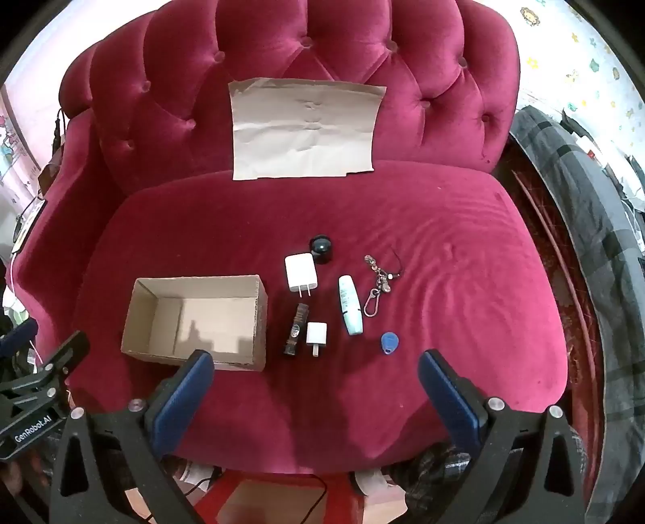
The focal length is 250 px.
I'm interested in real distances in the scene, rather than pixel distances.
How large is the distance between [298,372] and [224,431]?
0.145 metres

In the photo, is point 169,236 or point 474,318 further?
point 169,236

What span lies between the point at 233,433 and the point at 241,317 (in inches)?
7.04

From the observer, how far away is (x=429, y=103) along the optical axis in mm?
434

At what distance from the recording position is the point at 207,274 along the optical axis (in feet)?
1.302

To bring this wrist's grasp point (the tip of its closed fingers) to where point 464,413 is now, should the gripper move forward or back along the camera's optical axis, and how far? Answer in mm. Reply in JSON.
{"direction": "back", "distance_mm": 63}

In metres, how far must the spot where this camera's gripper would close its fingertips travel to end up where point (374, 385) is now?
0.237

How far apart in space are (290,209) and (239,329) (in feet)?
0.790

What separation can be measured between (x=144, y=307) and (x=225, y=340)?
0.153 meters

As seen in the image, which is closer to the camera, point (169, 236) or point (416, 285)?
point (416, 285)

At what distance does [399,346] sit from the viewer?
13.61 inches

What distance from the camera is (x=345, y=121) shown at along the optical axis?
455 mm

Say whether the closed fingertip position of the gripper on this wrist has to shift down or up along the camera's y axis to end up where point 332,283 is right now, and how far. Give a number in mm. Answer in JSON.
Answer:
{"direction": "up", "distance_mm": 29}

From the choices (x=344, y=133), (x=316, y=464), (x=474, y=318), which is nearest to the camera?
(x=316, y=464)

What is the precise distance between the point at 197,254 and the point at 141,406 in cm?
39.8

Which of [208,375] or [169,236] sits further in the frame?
[169,236]

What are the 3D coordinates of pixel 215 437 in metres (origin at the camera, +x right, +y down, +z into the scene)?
(-0.150, 0.230, 0.283)

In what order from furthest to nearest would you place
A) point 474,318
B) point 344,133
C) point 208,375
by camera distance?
point 344,133, point 474,318, point 208,375

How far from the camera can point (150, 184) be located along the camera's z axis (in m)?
0.524

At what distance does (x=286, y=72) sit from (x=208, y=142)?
0.781ft

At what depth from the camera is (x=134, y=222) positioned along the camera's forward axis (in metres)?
0.463

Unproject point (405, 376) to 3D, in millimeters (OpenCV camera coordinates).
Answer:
(126, 143, 326)

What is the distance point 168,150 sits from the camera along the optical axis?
1.532ft

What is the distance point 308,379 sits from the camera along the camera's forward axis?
1.073 ft

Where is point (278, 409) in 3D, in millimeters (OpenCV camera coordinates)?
(-56, 182, 308)

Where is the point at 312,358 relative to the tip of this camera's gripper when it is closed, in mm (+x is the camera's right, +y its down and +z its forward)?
(-11, 77, 211)

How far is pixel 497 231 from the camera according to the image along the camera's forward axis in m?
0.440
